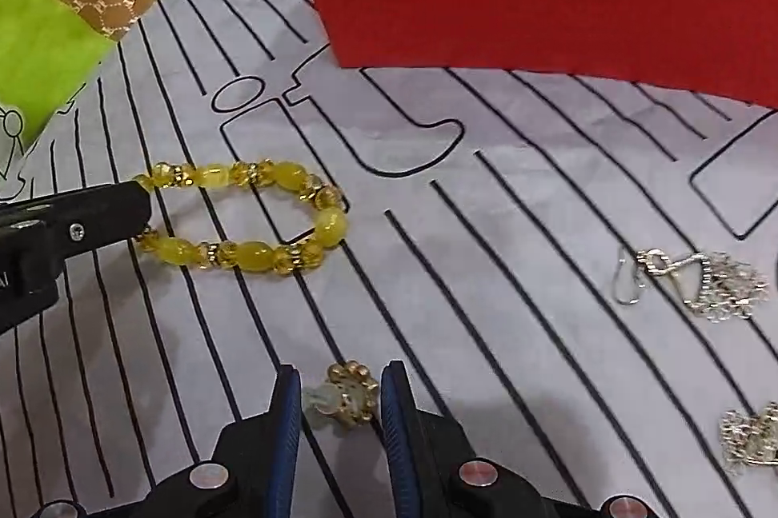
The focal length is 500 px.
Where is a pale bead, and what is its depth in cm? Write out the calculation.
Pixel: (343, 398)
Edge pixels: (338, 424), (342, 362)
Apparent size = √((342 - 338)² + (424 - 362)²) = 62 px
Real size ≈ 1.8 cm
Distance = focal length × real size / apparent size = 500 × 1.8 / 62 = 14.5 cm
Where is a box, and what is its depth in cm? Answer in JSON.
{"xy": [589, 1], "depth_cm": 13.8}
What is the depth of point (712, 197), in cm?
13.0
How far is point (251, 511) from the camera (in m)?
0.07
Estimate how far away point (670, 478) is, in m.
0.10
